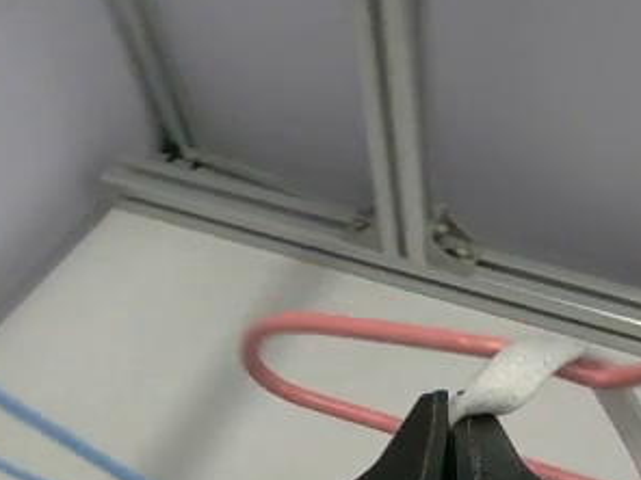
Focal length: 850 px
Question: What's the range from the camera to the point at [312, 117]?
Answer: approx. 818 mm

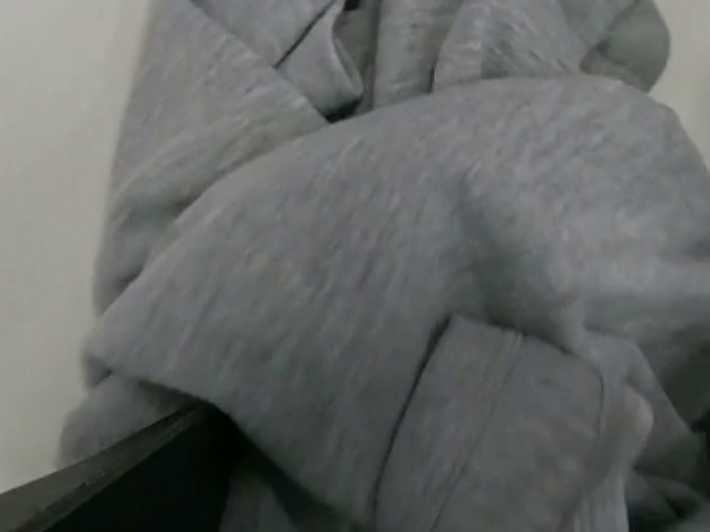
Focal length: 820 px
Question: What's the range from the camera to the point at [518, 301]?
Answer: approx. 151 mm

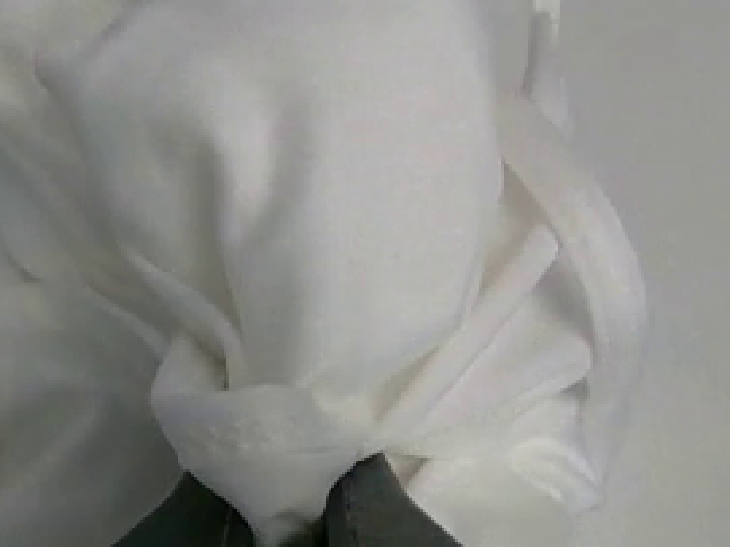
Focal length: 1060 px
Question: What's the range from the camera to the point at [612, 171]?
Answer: approx. 440 mm

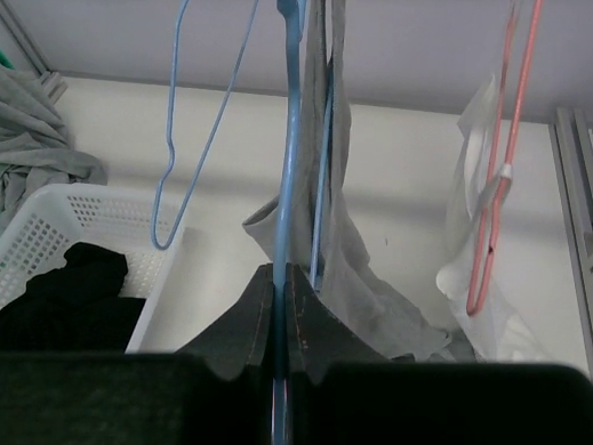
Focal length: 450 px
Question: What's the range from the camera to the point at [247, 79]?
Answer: approx. 886 mm

